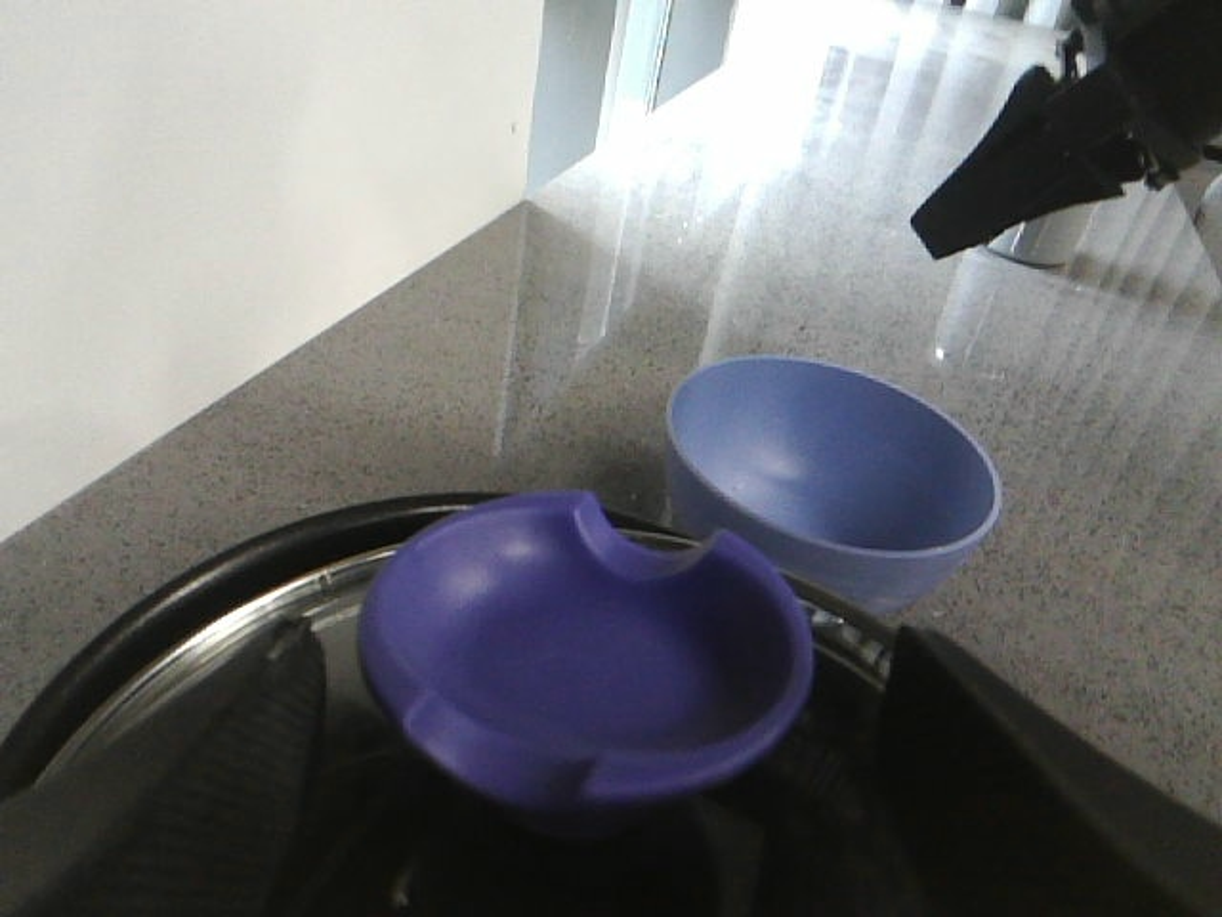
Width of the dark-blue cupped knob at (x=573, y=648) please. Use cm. 6.0 centimeters or so.
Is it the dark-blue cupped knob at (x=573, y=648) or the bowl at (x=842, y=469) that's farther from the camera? That would be the bowl.
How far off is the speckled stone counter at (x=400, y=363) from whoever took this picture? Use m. About 0.530 meters from the camera.
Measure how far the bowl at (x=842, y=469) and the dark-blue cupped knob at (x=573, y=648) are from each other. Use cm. Close to 37.6 centimeters.
